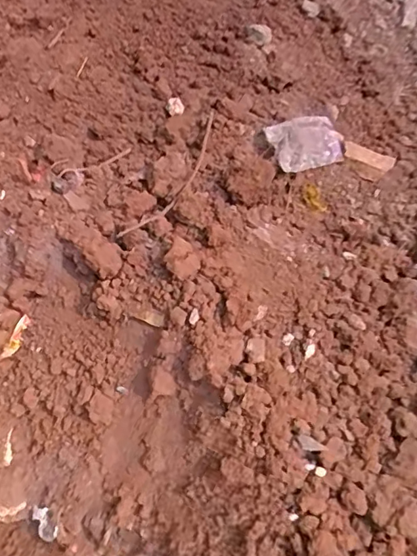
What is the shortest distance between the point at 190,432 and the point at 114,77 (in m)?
0.53

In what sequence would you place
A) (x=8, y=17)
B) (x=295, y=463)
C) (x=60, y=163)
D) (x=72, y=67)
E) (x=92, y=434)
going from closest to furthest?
(x=295, y=463), (x=92, y=434), (x=60, y=163), (x=72, y=67), (x=8, y=17)

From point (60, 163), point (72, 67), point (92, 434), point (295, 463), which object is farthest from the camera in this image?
point (72, 67)

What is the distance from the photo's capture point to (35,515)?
636 millimetres

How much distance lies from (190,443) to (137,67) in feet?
1.80

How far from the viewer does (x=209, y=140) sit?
72.9cm

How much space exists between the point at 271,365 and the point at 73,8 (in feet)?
2.04

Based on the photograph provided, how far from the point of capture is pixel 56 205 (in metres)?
0.64

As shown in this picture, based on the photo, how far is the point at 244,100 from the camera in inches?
30.75

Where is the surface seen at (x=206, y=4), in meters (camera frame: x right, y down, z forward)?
(-0.003, -0.469, 0.873)

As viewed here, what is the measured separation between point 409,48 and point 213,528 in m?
0.98

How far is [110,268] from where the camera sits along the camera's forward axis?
1.971 ft

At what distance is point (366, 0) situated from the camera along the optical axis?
1.10 m

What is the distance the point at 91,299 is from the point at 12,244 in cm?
13.6

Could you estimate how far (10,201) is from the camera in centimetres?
65.8

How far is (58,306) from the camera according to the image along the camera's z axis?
639 millimetres

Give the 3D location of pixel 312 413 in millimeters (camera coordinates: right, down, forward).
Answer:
(114, 148, 581)

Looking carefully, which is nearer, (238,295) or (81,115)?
(238,295)

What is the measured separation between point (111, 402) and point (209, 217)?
24.6 cm

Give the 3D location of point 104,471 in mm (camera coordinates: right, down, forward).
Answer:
(-121, 223, 598)

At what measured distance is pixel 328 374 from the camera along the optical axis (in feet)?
2.03

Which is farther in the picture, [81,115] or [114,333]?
[81,115]

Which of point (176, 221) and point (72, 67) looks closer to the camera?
point (176, 221)
